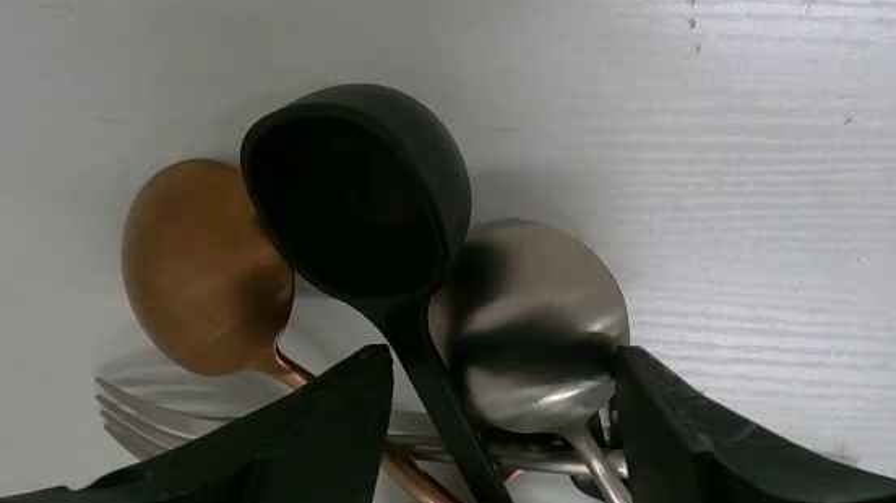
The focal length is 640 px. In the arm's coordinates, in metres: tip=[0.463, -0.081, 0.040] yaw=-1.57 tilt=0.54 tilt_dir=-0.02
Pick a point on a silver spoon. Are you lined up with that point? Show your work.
Silver spoon: at (528, 313)
Where the gripper would land: (499, 358)
Gap right in the picture ~ 0.007 m
Gap up in the picture ~ 0.012 m
Picture right, in the arm's axes = (cos(yaw), sin(yaw)) = (cos(-1.57), sin(-1.57)) = (0.001, -1.000)
Picture up, in the arm's axes = (-sin(yaw), cos(yaw)) = (1.000, 0.001)
Move = gap right * picture right + gap up * picture up = 0.007 * (0.001, -1.000) + 0.012 * (1.000, 0.001) = (0.012, -0.007) m
Target = tip + move = (0.463, -0.081) + (0.012, -0.007) = (0.475, -0.088) m
Distance to move = sqrt(0.012**2 + (-0.007)**2) = 0.014 m
Lined up (within 0.02 m)? 0.014 < 0.02, so yes
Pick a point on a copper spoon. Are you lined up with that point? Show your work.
Copper spoon: at (211, 288)
Where the gripper would land: (499, 358)
Gap right in the picture ~ -0.066 m
Gap up in the picture ~ 0.017 m
Picture right, in the arm's axes = (cos(yaw), sin(yaw)) = (cos(-1.57), sin(-1.57)) = (0.001, -1.000)
Picture up, in the arm's axes = (-sin(yaw), cos(yaw)) = (1.000, 0.001)
Move = gap right * picture right + gap up * picture up = -0.066 * (0.001, -1.000) + 0.017 * (1.000, 0.001) = (0.017, 0.066) m
Target = tip + move = (0.463, -0.081) + (0.017, 0.066) = (0.480, -0.015) m
Distance to move = sqrt(0.017**2 + 0.066**2) = 0.068 m
Lined up (within 0.02 m)? 0.068 >= 0.02, so no
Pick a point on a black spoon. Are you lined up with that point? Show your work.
Black spoon: at (354, 174)
Where the gripper would land: (499, 358)
Gap right in the picture ~ -0.029 m
Gap up in the picture ~ 0.043 m
Picture right, in the arm's axes = (cos(yaw), sin(yaw)) = (cos(-1.57), sin(-1.57)) = (0.001, -1.000)
Picture up, in the arm's axes = (-sin(yaw), cos(yaw)) = (1.000, 0.001)
Move = gap right * picture right + gap up * picture up = -0.029 * (0.001, -1.000) + 0.043 * (1.000, 0.001) = (0.043, 0.029) m
Target = tip + move = (0.463, -0.081) + (0.043, 0.029) = (0.506, -0.052) m
Distance to move = sqrt(0.043**2 + 0.029**2) = 0.052 m
Lined up (within 0.02 m)? 0.052 >= 0.02, so no
